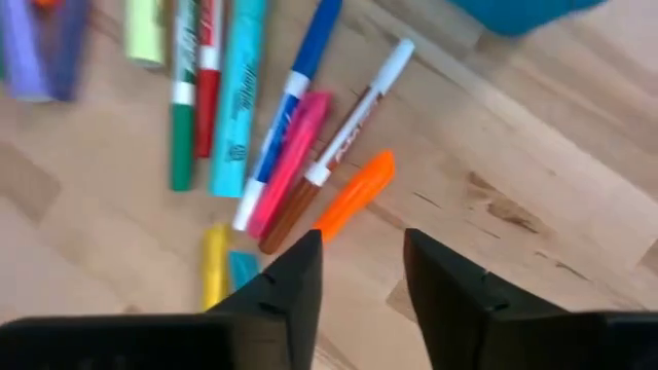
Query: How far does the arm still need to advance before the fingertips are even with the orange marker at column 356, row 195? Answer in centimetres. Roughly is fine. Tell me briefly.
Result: Something like 7 cm.
